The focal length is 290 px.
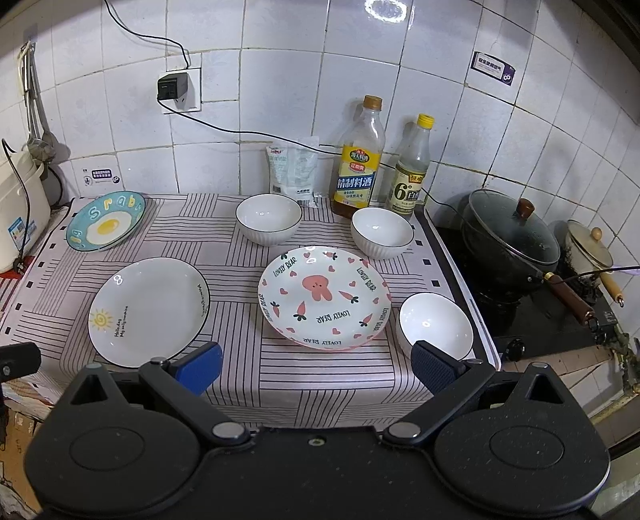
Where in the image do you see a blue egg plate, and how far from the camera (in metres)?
[105, 221], 0.531 metres

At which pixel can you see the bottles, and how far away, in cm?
(361, 163), 53.4 cm

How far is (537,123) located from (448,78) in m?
0.294

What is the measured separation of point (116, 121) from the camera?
47.1 cm

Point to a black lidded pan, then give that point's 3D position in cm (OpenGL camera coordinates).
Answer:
(512, 236), at (39.1, 8.0, -49.2)

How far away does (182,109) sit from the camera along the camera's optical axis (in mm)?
483

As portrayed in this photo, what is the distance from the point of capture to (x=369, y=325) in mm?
424

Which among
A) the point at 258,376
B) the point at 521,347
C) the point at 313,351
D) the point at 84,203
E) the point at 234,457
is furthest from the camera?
the point at 84,203

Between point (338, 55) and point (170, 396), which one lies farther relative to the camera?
point (338, 55)

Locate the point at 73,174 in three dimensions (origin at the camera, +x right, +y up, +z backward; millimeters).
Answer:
(-614, 260, -533)

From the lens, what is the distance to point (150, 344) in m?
0.367

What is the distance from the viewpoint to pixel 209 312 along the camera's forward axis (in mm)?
426

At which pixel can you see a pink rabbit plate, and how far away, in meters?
(324, 297), 0.462 meters

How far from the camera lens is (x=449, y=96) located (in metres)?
0.495

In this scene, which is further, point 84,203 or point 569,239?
point 569,239

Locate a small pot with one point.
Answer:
(588, 248)

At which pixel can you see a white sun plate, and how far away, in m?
[149, 310], 0.405 m

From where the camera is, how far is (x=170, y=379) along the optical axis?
0.251 ft

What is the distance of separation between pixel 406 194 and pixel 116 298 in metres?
0.574

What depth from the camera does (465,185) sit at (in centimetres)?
66.2

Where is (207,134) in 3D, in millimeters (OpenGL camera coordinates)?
(-223, 295, -536)

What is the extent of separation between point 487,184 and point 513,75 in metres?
0.305

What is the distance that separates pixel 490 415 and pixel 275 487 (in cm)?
5.0
